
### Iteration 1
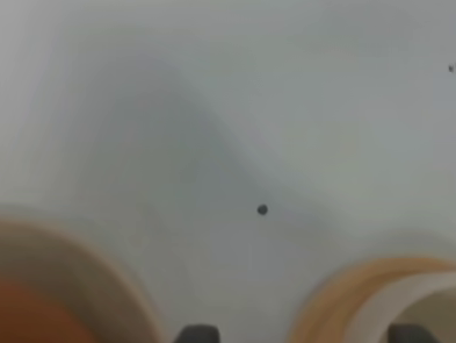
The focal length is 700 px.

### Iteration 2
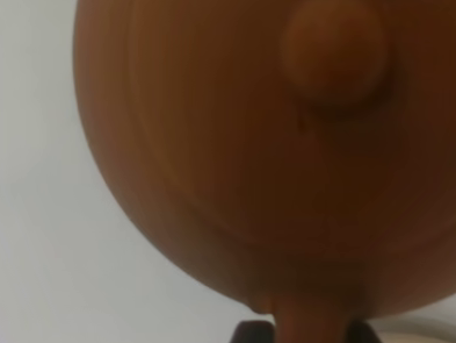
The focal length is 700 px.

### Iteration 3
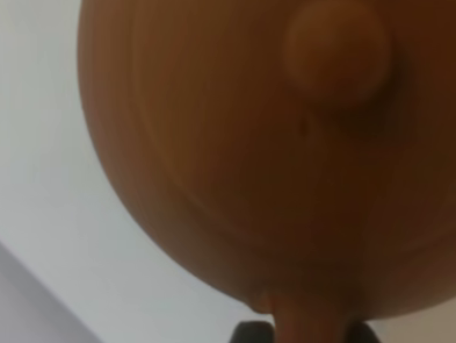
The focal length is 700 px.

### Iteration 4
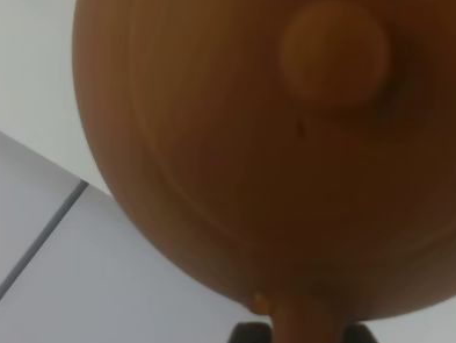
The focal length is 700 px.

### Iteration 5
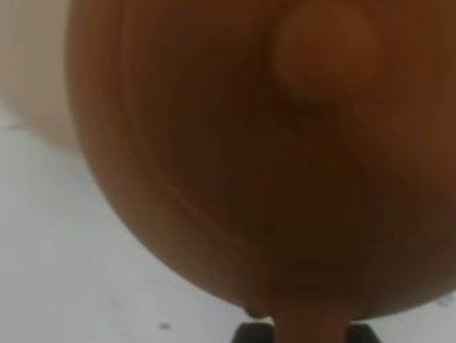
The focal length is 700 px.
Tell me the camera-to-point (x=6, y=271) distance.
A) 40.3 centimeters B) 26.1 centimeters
B
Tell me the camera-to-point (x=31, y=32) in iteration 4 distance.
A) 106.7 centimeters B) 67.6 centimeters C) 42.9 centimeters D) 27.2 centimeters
D
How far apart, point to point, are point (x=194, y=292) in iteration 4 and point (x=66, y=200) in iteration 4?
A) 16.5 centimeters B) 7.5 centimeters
B
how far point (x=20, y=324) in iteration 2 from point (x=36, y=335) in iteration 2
0.8 centimeters
